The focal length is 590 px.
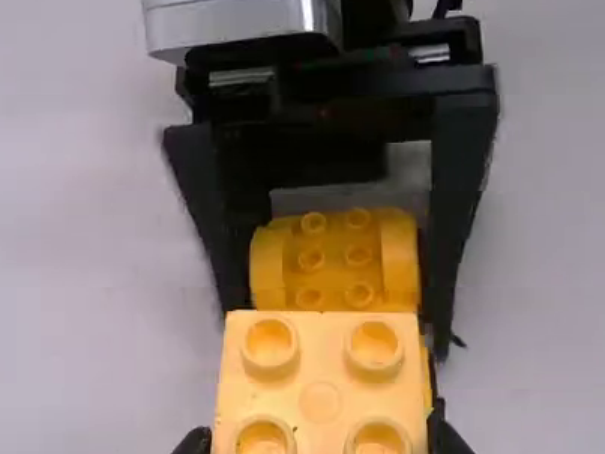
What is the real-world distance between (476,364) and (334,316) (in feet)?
0.359

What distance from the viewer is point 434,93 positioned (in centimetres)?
17.3

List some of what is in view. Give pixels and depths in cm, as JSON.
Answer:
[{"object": "block", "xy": [319, 405], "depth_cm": 8.9}]

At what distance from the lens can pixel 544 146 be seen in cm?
24.9

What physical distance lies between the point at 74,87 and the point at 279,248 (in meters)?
0.222

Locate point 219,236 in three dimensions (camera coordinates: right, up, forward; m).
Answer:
(-0.026, -0.003, 0.186)

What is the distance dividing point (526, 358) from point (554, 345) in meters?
0.011

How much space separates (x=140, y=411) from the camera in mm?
202

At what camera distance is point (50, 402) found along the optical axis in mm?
211

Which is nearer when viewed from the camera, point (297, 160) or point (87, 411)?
point (87, 411)

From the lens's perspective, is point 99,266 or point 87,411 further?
point 99,266

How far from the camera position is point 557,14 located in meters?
0.311

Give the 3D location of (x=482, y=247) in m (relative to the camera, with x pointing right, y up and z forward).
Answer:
(0.069, -0.008, 0.221)

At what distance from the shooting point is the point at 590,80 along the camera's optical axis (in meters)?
0.271

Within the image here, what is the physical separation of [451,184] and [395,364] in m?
0.093

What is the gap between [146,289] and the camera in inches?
9.33

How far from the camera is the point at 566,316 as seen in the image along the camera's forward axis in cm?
19.6

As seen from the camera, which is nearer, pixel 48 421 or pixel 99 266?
pixel 48 421
